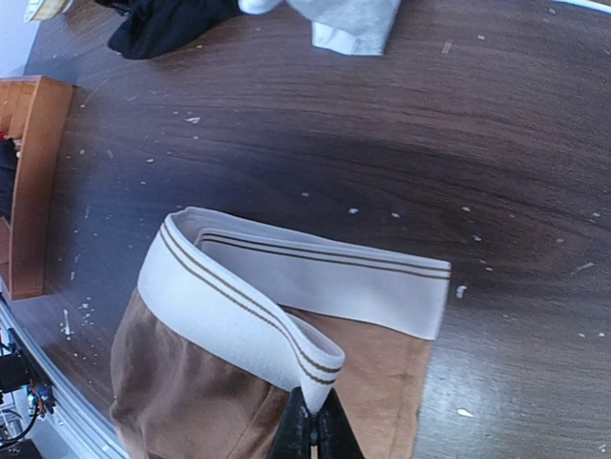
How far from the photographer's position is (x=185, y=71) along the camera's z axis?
0.208 meters

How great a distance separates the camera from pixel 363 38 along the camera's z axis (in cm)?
14.5

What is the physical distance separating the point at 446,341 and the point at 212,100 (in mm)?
200

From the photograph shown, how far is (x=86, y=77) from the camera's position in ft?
0.897

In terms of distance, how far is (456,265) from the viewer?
143mm

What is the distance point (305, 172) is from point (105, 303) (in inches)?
8.82

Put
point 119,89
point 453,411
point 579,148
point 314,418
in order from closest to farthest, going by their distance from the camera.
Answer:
point 314,418 → point 579,148 → point 453,411 → point 119,89

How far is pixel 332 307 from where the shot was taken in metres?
0.163

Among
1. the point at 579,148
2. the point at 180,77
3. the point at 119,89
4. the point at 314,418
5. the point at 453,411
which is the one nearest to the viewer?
the point at 314,418

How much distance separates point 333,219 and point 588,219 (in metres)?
0.132

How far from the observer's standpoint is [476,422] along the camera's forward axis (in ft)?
0.446

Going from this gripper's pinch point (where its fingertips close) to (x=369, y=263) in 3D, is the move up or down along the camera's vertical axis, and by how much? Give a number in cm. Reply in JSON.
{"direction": "up", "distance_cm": 3.7}

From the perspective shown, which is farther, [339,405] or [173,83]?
[173,83]

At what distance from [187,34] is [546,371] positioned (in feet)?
1.000

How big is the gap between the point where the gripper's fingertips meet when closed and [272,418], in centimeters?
2.6

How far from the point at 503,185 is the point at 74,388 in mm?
478

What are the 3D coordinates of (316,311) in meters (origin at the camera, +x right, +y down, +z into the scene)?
(0.004, 0.044, 0.166)

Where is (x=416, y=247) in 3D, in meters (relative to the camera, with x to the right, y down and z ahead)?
(0.051, 0.010, 0.150)

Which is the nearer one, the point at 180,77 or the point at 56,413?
the point at 180,77

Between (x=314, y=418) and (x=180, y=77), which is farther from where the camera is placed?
(x=180, y=77)

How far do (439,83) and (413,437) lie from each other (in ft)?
0.622

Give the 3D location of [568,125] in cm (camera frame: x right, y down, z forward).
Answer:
(12.6, -4.9, 11.8)

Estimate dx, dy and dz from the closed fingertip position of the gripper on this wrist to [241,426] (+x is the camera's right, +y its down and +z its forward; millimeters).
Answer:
(-29, 24, 18)

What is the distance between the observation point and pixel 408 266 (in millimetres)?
152

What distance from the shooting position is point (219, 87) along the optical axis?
195 millimetres

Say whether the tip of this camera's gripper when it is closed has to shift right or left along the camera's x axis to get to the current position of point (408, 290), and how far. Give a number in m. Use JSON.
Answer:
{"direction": "right", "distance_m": 0.046}

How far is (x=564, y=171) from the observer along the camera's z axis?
0.120 metres
